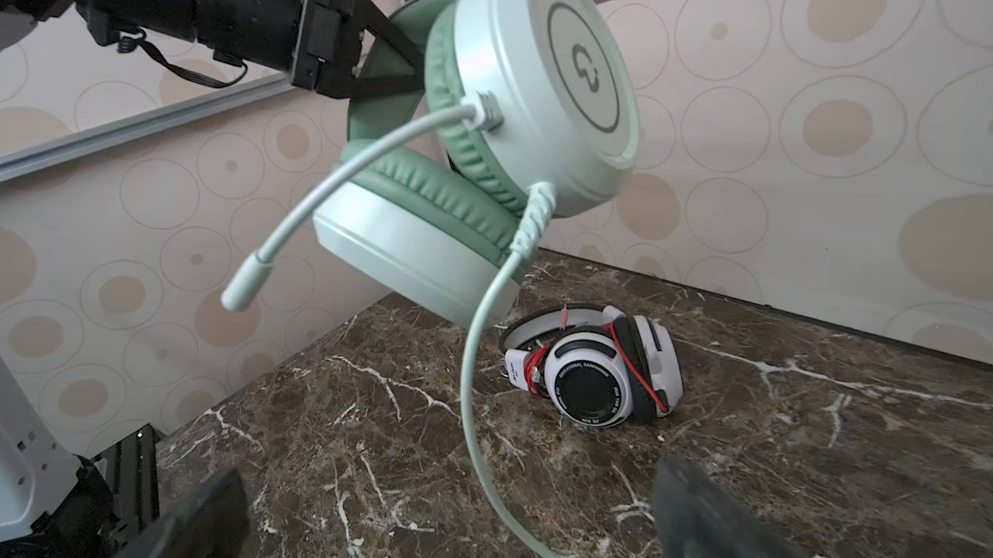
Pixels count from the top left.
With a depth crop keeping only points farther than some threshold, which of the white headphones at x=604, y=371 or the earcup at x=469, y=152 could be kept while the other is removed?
the white headphones
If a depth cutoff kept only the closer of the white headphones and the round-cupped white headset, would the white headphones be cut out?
yes
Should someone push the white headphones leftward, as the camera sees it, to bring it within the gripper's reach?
yes
